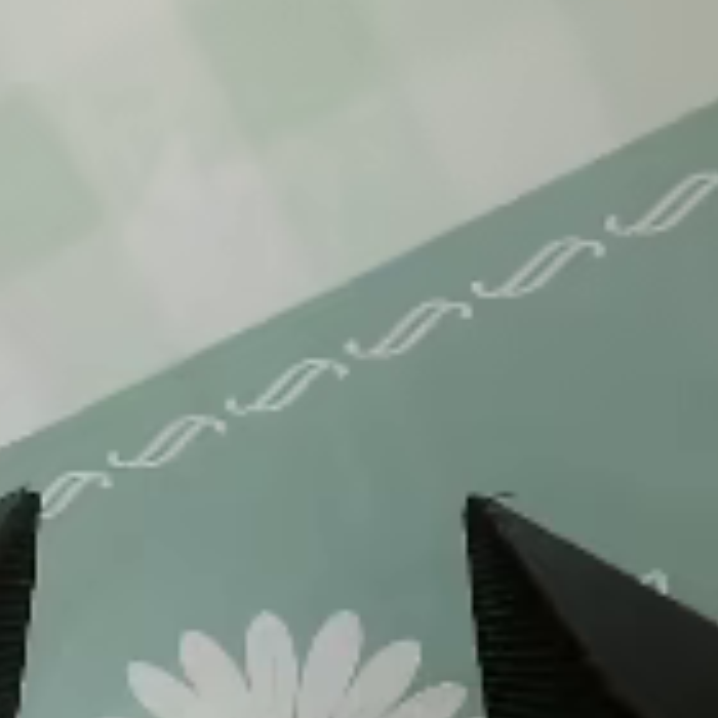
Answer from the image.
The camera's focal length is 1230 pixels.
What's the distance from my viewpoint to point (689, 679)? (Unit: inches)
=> 3 in
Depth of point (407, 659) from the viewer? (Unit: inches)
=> 13 in
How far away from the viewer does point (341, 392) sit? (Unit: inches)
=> 12 in
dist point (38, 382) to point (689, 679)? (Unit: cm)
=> 25 cm
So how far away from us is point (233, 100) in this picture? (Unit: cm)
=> 28 cm
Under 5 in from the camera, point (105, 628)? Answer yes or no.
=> no
